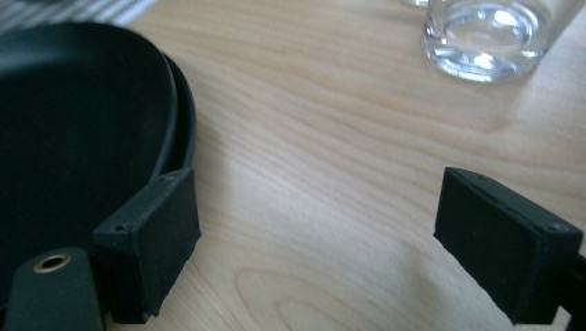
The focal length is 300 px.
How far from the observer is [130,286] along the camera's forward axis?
6.2 centimetres

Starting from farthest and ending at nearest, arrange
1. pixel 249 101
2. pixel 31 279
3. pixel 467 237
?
pixel 249 101 > pixel 467 237 > pixel 31 279

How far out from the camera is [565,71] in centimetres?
15.6

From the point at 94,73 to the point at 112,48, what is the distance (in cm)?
2.1

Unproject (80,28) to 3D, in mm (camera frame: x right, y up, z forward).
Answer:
(-129, 84, 182)

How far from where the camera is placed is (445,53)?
161 mm

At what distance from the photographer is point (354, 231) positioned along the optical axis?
0.422ft

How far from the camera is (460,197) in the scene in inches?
3.21

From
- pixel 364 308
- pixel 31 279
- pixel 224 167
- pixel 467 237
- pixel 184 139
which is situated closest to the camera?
pixel 31 279

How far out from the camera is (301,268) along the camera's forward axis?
0.124 metres

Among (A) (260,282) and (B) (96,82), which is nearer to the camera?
(A) (260,282)

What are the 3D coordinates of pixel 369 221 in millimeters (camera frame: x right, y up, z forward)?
(34, -24, 130)

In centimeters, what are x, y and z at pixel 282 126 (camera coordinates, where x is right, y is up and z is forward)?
(-0.5, 2.2, 16.5)

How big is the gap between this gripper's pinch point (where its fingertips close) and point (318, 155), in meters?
0.041

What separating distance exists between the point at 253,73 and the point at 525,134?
0.494 feet

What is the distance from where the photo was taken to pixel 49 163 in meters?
0.164

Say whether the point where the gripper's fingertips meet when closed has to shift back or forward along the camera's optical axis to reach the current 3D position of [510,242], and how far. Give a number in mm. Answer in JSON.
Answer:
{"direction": "back", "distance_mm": 46}

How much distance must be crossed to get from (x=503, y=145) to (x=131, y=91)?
195 millimetres

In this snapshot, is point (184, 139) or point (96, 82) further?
point (96, 82)

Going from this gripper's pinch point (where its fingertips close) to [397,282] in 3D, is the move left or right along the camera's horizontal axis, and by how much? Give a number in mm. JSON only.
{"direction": "right", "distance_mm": 32}

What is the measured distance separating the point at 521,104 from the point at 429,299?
11.0cm

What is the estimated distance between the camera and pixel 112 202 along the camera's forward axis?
0.140 m

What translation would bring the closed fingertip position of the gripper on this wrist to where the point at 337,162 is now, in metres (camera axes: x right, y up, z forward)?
(0.014, 0.008, 0.036)

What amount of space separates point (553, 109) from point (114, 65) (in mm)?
239

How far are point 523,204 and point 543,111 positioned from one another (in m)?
0.110

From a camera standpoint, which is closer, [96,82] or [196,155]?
[196,155]

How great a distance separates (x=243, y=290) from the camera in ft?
0.402
